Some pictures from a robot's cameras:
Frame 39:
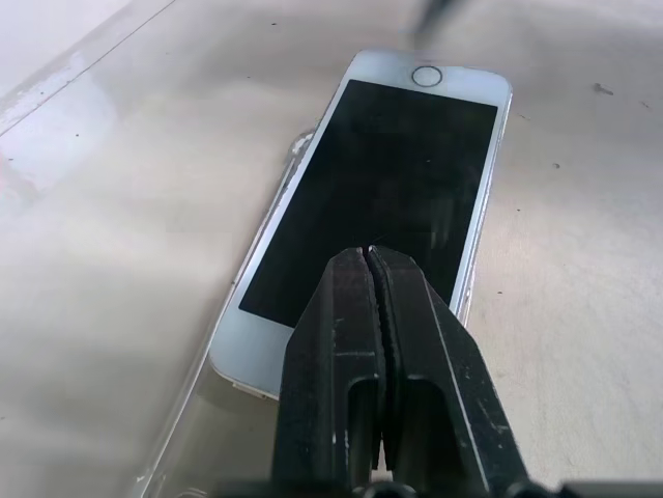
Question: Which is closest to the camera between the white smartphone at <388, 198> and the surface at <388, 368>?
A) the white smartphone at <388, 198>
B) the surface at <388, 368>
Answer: B

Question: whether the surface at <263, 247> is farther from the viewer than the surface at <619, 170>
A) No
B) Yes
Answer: A

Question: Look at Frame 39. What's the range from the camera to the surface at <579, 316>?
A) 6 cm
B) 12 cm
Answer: B

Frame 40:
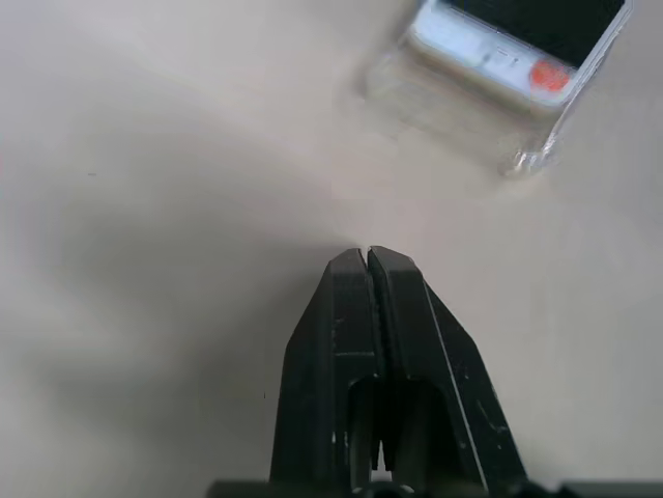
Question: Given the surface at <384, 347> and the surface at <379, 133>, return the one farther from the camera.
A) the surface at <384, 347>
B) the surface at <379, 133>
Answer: B

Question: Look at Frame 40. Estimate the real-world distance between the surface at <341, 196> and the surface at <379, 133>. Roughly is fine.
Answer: 2 cm

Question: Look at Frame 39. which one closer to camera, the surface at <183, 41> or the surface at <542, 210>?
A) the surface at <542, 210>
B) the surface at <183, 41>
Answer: A

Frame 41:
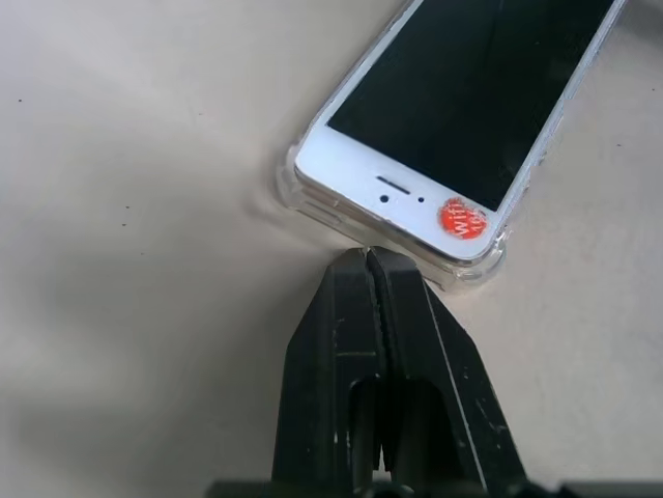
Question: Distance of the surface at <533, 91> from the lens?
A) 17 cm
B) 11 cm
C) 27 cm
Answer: B

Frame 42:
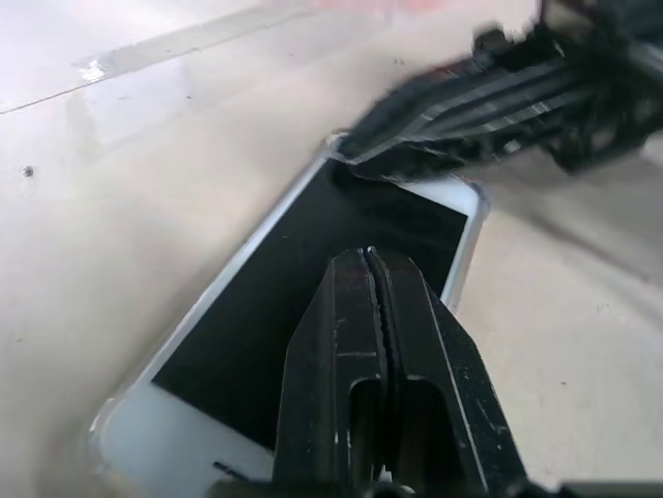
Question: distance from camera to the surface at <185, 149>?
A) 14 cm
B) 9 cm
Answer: A

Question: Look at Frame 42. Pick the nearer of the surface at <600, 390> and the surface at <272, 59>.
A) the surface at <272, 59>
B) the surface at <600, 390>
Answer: B

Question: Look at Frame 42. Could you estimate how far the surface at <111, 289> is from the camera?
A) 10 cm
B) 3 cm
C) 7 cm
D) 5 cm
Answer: A

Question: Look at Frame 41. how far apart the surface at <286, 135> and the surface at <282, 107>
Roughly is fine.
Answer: 1 cm

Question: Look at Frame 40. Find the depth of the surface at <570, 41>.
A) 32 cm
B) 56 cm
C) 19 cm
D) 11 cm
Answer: D

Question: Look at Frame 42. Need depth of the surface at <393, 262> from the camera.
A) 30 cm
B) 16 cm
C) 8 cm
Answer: C

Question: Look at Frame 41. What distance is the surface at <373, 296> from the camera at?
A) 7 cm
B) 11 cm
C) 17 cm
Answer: A

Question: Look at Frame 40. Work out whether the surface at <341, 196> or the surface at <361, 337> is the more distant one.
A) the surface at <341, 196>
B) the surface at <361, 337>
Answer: A

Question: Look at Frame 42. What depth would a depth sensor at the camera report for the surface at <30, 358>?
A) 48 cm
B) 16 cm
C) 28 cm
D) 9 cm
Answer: D

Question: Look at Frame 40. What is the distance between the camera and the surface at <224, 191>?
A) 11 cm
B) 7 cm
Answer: A

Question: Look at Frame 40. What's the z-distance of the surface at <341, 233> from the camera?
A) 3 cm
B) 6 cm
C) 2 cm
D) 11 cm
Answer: D

